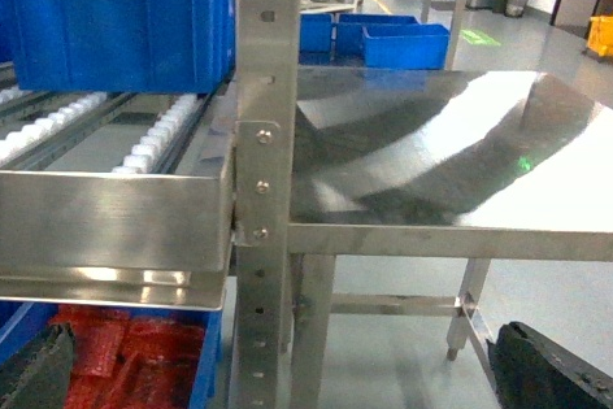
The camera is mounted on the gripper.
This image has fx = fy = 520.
How much distance separates the camera from the rack post at (264, 222)? Give it in centimeters.
49.7 centimetres

